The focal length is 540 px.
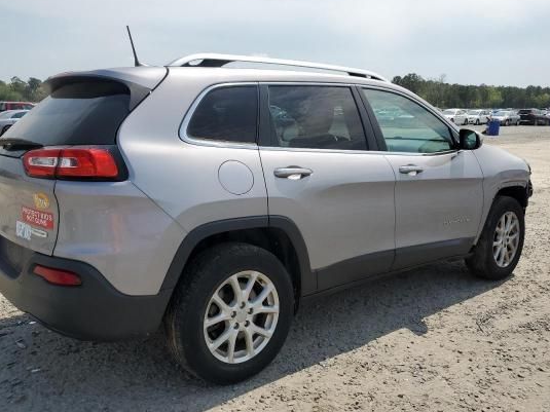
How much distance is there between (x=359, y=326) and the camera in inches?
155

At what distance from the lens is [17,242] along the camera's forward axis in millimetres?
2887

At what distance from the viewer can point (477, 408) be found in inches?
113

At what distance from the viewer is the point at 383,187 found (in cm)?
375

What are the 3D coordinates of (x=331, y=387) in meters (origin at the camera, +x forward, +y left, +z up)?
(3.07, -0.32, -1.03)

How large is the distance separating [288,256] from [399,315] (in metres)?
1.28

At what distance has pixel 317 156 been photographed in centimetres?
339

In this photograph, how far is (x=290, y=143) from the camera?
10.9 ft

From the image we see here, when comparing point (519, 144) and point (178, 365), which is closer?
point (178, 365)

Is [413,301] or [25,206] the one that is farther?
[413,301]

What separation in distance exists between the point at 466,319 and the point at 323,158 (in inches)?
68.6

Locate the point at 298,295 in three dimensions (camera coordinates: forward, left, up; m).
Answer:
(3.45, -0.15, -0.57)

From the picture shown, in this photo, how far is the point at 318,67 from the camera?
3.75 metres

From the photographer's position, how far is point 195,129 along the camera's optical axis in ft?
9.60

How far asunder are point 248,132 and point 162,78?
0.56m

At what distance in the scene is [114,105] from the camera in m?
2.80

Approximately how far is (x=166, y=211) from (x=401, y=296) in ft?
8.43

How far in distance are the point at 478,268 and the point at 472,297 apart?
1.24 feet

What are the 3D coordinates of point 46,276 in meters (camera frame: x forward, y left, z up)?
(2.63, 1.11, -0.35)

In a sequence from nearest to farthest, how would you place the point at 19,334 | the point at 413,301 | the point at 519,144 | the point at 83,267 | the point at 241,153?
the point at 83,267 < the point at 241,153 < the point at 19,334 < the point at 413,301 < the point at 519,144

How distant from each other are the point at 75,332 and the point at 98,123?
3.41 ft

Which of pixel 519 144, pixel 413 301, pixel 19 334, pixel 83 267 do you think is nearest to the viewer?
pixel 83 267

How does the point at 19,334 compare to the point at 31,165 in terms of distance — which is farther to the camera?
the point at 19,334
